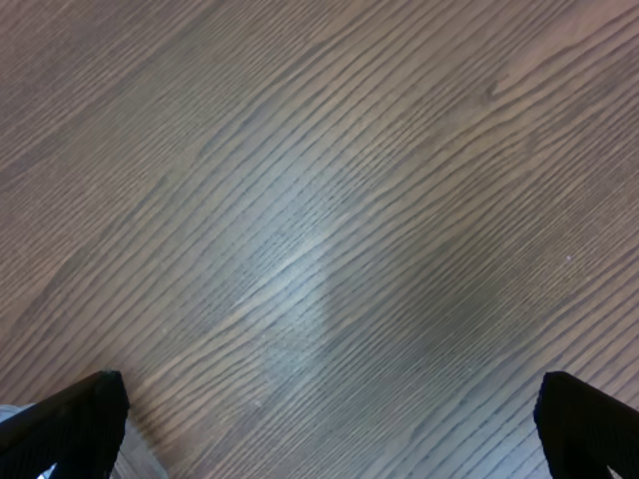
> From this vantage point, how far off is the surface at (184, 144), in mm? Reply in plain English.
359 mm, roughly.
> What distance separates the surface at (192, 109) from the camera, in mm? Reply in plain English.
359 mm from the camera.
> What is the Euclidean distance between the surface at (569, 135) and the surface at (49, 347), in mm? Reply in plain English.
Estimated: 457 mm.
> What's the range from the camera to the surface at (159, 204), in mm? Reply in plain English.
The depth is 359 mm.
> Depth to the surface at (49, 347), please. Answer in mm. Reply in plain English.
361 mm or so.
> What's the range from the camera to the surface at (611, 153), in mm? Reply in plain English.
It's 333 mm away.
